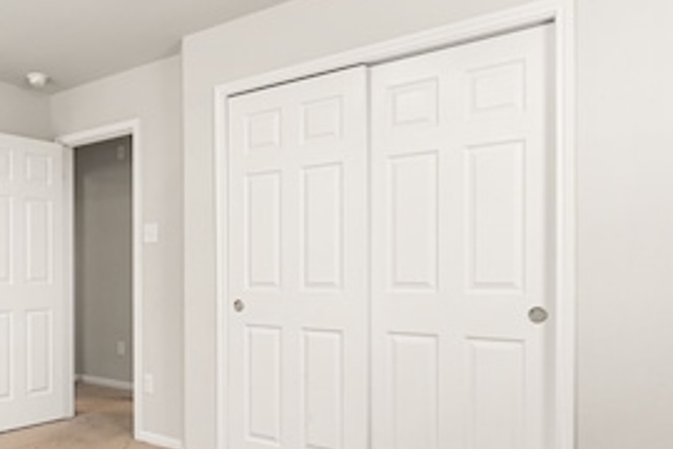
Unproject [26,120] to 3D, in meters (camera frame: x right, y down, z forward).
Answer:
(-2.31, -0.79, 4.14)

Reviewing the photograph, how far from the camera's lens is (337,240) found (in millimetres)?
3096

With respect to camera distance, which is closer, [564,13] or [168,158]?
[564,13]

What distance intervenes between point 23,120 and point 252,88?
1.99 m

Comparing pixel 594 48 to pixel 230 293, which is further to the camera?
pixel 230 293

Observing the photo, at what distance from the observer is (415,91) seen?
299cm

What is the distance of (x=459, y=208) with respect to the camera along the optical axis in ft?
9.38

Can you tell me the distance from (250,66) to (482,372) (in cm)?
189

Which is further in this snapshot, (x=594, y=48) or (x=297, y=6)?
(x=297, y=6)

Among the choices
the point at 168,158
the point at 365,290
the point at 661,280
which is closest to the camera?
the point at 661,280

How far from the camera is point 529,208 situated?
2.76m

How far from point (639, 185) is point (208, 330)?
6.65ft

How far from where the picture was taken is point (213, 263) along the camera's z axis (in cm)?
336

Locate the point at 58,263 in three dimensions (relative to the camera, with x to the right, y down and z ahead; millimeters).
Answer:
(-2058, 276, 4120)

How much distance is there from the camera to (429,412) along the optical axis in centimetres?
286

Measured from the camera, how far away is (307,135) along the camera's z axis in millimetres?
3189

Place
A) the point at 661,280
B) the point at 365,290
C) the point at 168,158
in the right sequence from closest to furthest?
the point at 661,280 < the point at 365,290 < the point at 168,158

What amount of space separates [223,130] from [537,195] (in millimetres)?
1565

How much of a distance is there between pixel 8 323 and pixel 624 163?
350 centimetres

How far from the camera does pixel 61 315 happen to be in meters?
4.11

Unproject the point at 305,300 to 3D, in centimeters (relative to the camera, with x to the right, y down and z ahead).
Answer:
(-19, 39, 313)

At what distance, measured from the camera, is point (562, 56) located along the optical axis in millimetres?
2711

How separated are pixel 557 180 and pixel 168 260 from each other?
84.5 inches
